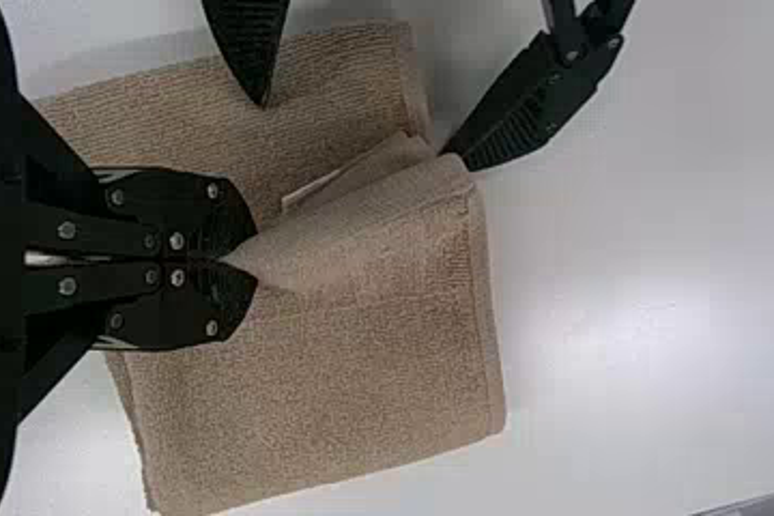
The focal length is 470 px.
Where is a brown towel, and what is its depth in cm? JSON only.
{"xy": [349, 385], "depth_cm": 23.9}
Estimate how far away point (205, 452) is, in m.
0.230
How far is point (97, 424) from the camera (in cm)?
27.3
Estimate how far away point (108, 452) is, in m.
0.281
